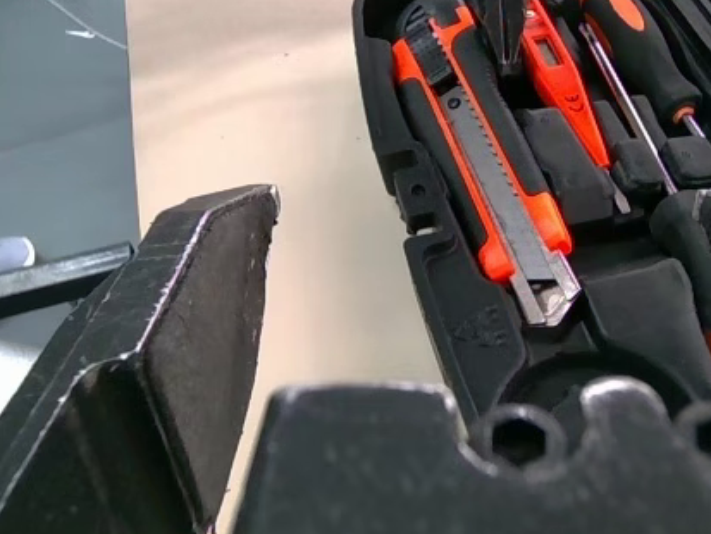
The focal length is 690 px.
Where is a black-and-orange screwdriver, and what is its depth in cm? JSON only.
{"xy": [617, 18], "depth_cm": 27.6}
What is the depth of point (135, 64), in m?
0.286
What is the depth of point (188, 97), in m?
0.274
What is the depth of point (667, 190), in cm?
23.1
